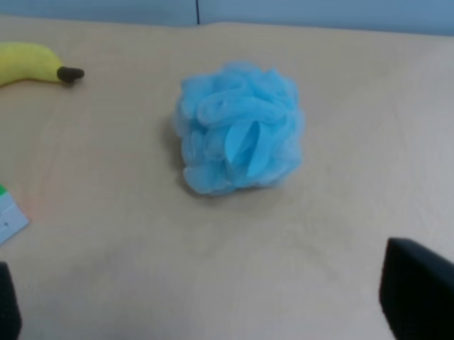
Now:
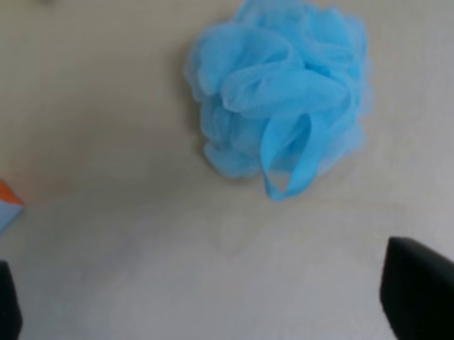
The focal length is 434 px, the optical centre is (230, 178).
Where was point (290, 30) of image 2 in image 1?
[244, 75]
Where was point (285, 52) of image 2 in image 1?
[241, 83]
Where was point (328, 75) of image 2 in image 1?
[271, 102]
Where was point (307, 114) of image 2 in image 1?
[257, 122]
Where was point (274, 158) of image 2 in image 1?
[235, 157]
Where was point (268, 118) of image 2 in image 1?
[230, 126]
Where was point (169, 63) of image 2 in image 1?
[157, 126]
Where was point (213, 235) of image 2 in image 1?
[188, 242]
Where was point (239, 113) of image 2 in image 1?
[208, 125]
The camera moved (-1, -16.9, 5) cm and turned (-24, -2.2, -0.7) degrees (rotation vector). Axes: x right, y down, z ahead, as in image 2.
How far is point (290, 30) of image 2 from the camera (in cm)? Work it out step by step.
In image 1: (244, 75)
Lens distortion: small
Without the rotation = (244, 75) rotated by (24, 2.2, 0.7) degrees = (269, -153)
Parallax in y = -153 - 30 = -183 px
Pixels from centre = -153 - 178 = -331 px
Depth = (focal length · move down - pixels from centre · move ahead) / parallax = (434 · (-16.9) - (-331) · 5) / (-183) = (-7334.6 - (-1655)) / (-183) = -5679.6 / (-183) = 31.0 cm
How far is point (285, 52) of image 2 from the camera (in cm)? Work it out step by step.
In image 1: (241, 83)
Lens distortion: small
Without the rotation = (241, 83) rotated by (24, 2.2, 0.7) degrees = (265, -142)
Parallax in y = -142 - 52 = -194 px
Pixels from centre = -142 - 178 = -320 px
Depth = (focal length · move down - pixels from centre · move ahead) / parallax = (434 · (-16.9) - (-320) · 5) / (-194) = (-7334.6 - (-1600)) / (-194) = -5734.6 / (-194) = 29.6 cm
